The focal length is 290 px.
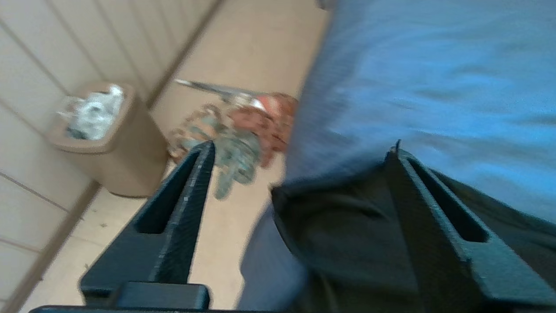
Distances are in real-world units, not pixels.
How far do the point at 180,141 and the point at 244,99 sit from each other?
29.8cm

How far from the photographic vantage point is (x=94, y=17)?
83.0cm

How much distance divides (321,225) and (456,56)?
286mm

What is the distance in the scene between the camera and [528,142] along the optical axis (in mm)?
293

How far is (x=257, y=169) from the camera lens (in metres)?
0.987

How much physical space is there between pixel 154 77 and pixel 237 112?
38.9 centimetres

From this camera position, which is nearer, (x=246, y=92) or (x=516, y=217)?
(x=516, y=217)

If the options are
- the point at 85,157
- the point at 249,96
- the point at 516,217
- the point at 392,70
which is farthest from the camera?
the point at 249,96

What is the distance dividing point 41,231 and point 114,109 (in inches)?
16.60

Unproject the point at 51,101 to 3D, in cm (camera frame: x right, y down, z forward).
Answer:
(-61.0, -14.7, 75.4)

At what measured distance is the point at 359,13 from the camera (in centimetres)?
42.6

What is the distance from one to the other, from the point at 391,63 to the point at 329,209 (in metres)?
0.218

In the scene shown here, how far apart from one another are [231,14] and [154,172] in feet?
3.357

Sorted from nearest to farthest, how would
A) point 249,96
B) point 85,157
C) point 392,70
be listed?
point 392,70 < point 85,157 < point 249,96

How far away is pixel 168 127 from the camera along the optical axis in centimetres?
109.4

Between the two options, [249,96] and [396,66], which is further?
[249,96]

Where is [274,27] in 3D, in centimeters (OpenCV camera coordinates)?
(-1.8, -65.4, 144.5)

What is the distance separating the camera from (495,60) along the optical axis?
355 millimetres

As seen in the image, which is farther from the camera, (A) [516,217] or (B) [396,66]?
(B) [396,66]

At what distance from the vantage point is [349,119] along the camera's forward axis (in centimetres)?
33.8

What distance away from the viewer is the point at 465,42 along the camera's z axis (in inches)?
14.65

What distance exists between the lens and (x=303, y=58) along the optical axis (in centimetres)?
129.9

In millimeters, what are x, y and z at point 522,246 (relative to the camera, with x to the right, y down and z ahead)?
(211, 77, 241)
